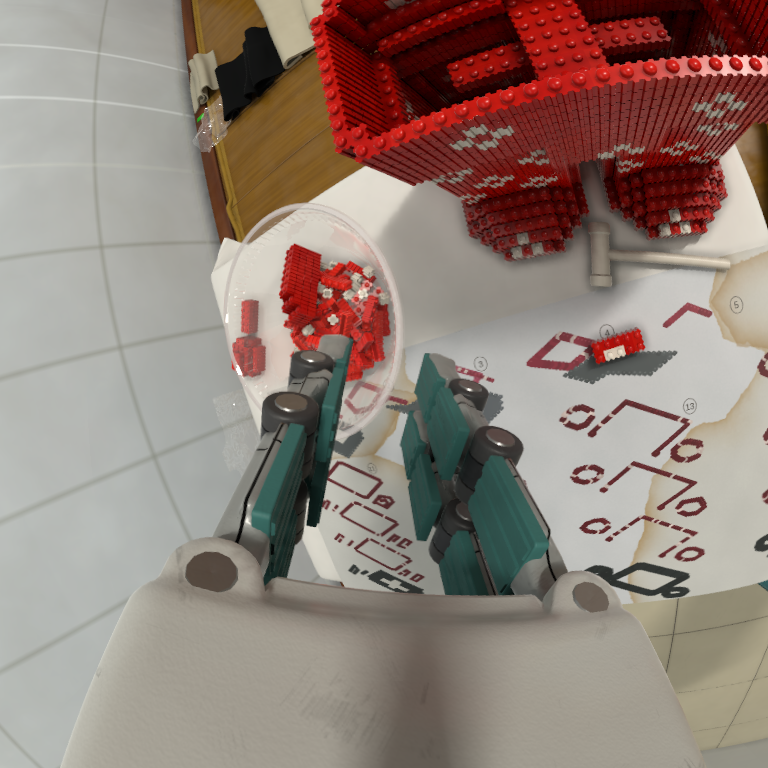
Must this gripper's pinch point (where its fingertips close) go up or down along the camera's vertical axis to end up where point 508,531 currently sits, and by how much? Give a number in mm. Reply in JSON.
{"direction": "down", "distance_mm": 20}

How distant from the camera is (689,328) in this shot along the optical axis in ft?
0.523

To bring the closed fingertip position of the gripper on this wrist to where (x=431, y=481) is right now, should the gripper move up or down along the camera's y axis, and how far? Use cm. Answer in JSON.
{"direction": "down", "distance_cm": 2.0}

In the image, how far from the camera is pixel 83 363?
47.9 centimetres

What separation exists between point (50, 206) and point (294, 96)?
50.1 centimetres

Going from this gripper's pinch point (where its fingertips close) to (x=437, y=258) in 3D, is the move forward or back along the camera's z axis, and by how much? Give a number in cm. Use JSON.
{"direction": "forward", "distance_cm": 8.3}

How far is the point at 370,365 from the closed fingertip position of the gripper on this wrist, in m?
0.116

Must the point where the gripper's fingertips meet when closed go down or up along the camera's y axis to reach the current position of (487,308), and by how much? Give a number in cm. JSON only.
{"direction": "up", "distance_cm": 6.0}

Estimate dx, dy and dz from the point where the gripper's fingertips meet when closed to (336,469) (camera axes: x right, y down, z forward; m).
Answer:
(-0.040, 0.062, 0.175)

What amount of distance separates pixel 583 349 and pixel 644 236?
76mm

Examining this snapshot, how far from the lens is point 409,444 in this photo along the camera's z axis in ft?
0.519

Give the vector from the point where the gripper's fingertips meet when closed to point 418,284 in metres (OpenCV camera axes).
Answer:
(0.025, -0.079, 0.094)

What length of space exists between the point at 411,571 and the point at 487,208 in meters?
0.292

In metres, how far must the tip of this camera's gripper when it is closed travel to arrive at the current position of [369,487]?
0.177

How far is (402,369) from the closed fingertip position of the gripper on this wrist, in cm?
11.9

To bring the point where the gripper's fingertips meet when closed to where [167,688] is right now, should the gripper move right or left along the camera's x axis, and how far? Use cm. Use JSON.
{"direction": "left", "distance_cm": 2.1}

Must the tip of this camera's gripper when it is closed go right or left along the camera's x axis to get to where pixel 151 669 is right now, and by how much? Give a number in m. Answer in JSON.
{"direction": "left", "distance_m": 0.024}

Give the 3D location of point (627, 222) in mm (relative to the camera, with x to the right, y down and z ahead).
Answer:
(135, -89, 165)

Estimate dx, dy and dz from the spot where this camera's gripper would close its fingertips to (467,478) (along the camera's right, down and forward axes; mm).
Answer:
(25, 13, -46)

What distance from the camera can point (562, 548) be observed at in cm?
22.9
